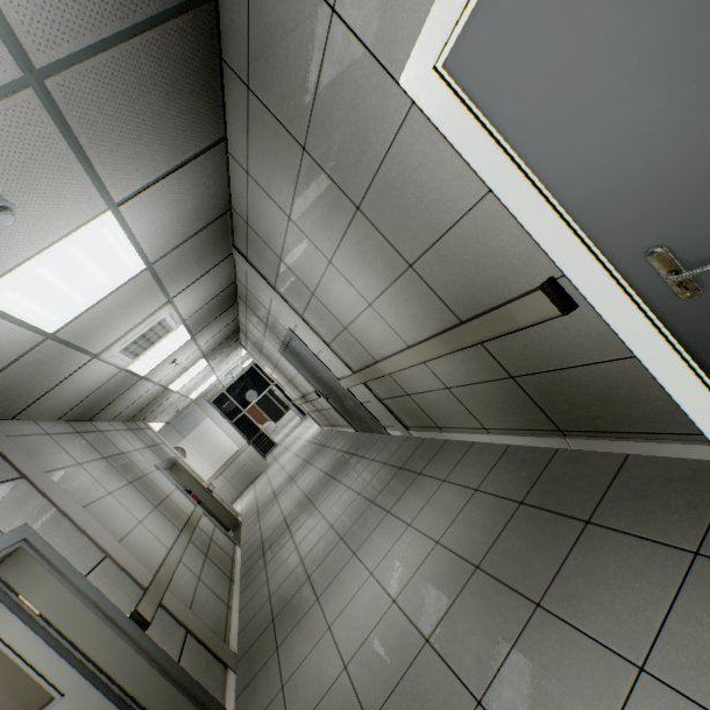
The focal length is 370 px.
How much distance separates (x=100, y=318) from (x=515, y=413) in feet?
12.4

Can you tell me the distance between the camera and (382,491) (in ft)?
13.7

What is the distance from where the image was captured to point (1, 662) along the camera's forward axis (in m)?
3.29

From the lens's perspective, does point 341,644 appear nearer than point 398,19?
No

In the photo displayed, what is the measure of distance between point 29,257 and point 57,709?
3.10 m

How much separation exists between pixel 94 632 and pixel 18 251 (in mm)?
2597

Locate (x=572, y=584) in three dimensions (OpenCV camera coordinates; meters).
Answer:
(1.03, 1.09, 1.76)

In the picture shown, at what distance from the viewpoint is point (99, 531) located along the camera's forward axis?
343 centimetres

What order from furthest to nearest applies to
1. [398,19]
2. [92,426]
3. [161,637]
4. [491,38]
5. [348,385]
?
[92,426] → [348,385] → [161,637] → [398,19] → [491,38]

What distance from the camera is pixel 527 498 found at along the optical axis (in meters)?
2.42

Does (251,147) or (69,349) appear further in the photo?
(69,349)

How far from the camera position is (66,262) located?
2.60 m

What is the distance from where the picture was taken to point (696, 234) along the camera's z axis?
3.90 ft

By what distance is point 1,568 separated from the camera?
2494mm

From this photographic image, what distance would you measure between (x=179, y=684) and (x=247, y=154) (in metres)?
3.99

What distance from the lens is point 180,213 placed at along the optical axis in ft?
10.4

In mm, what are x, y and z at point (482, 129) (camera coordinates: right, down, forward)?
(482, -851, 1426)

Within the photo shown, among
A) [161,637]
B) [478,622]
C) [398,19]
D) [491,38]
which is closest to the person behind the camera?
[491,38]

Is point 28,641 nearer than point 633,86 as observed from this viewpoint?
No

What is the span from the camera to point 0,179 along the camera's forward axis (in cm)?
181

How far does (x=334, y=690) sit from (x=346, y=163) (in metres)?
3.22

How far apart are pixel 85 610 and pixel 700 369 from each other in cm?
386

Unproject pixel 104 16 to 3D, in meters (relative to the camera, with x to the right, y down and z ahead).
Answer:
(-1.07, -1.45, 1.60)
